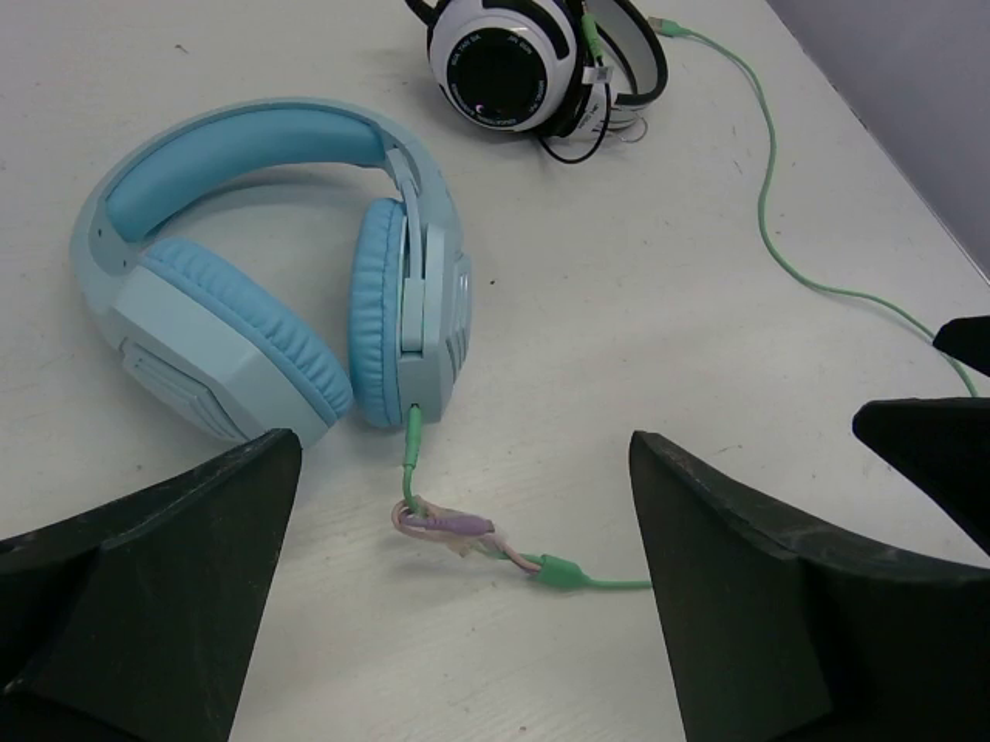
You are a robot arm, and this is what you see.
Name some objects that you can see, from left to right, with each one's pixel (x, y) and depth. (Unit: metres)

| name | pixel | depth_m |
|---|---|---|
| light blue headphones | [194, 331] | 0.224 |
| green cable | [413, 433] | 0.273 |
| black and white headphones | [506, 65] | 0.384 |
| green cable | [556, 572] | 0.309 |

